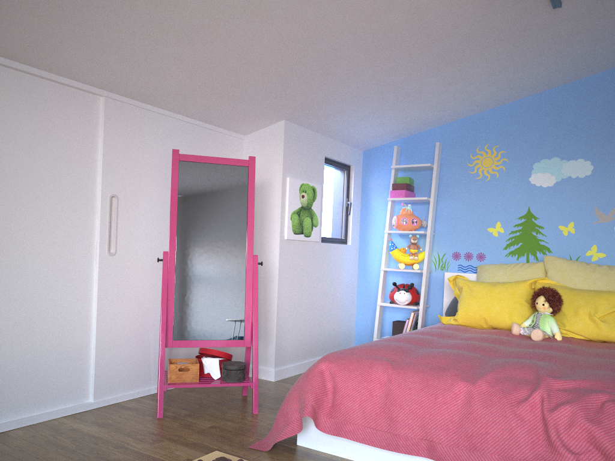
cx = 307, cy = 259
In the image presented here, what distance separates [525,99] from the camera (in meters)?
4.01

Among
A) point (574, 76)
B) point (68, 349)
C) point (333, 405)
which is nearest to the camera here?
point (333, 405)

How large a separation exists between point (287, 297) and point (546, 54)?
2.32 meters

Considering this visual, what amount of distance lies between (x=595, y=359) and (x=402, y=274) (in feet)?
6.90

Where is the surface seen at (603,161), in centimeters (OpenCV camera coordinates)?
(208, -69, 373)

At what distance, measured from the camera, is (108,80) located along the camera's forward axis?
9.25 ft

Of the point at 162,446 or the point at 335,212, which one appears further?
the point at 335,212

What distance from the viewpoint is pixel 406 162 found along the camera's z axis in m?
4.52

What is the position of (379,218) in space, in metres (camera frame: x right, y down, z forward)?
(0.63, -0.36, 4.66)

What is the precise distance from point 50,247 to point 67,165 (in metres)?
0.43

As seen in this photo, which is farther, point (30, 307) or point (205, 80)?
point (205, 80)

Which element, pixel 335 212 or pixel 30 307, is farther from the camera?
pixel 335 212

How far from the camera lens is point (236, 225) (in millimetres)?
3159

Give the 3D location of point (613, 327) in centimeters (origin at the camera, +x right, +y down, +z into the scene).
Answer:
(176, 39, 306)

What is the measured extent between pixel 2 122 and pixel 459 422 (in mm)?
2441

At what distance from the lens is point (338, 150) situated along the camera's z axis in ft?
14.4

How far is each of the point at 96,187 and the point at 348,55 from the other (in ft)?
5.16

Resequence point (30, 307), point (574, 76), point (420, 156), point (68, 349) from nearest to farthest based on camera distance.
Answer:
point (30, 307) → point (68, 349) → point (574, 76) → point (420, 156)

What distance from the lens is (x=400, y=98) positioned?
366cm

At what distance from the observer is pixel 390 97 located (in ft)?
11.9

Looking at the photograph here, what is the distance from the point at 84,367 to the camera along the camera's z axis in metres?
2.93

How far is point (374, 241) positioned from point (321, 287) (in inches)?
29.4

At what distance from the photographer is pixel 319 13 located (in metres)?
2.49
